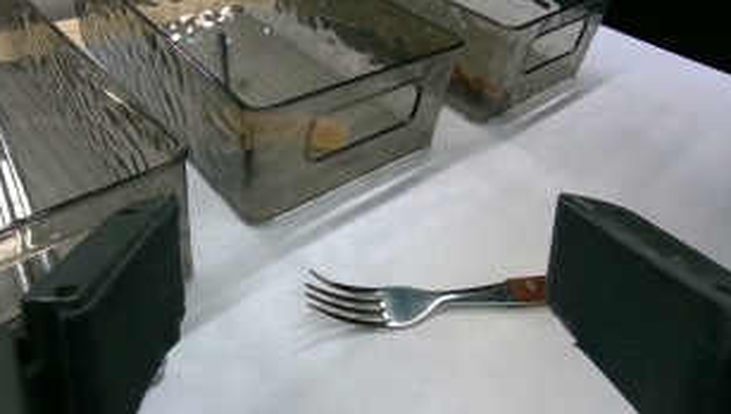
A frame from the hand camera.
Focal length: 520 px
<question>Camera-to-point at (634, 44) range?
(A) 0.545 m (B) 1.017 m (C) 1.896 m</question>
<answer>A</answer>
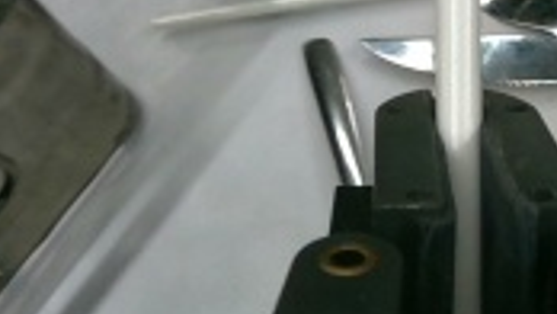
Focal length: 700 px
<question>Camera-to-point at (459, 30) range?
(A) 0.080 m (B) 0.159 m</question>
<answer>A</answer>
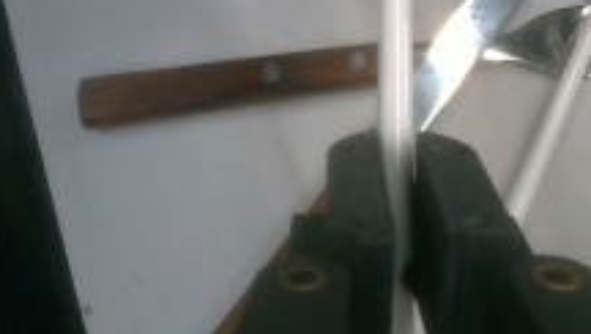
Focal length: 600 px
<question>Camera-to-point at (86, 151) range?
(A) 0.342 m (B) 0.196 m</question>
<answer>B</answer>
